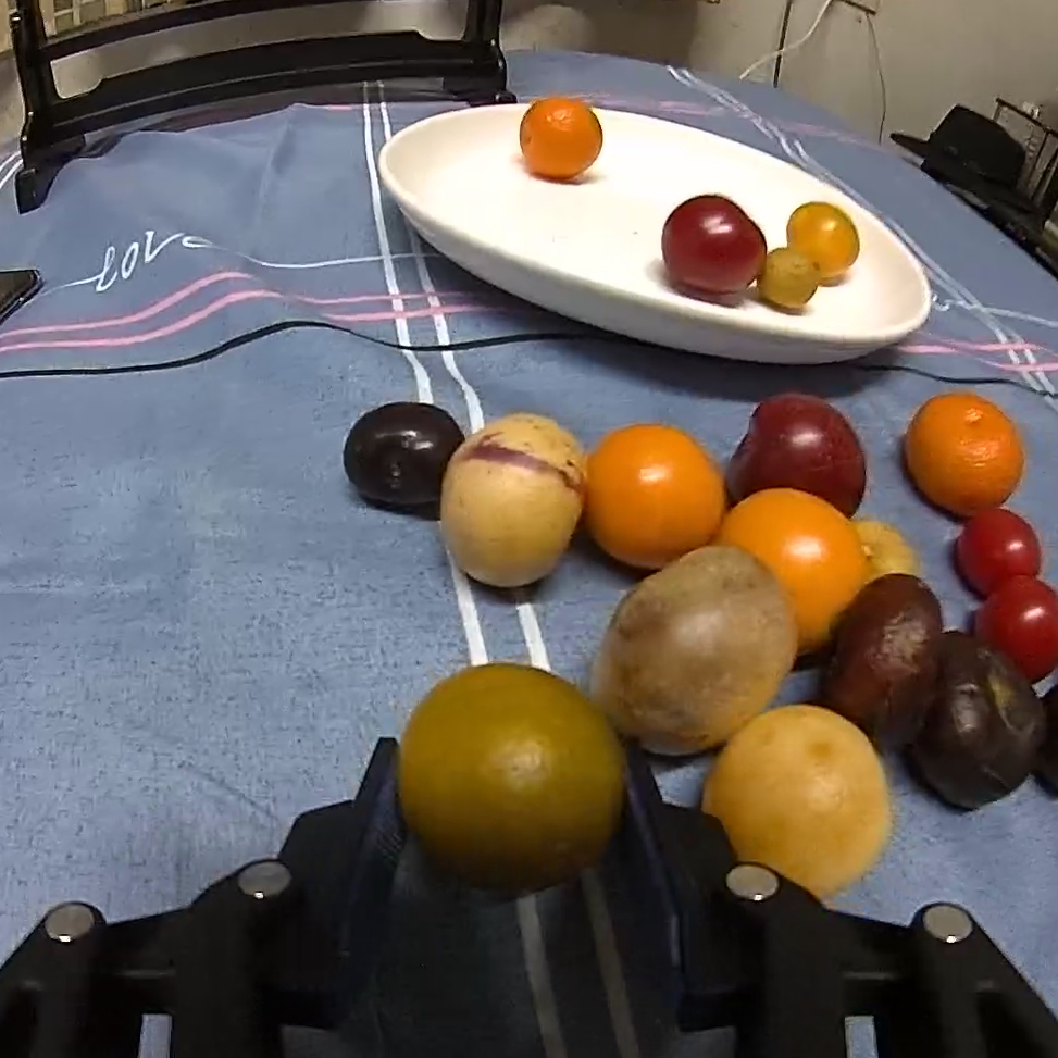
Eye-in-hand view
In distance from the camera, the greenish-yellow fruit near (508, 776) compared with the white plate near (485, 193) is closer.
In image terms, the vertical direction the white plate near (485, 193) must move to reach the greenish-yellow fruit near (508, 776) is down.
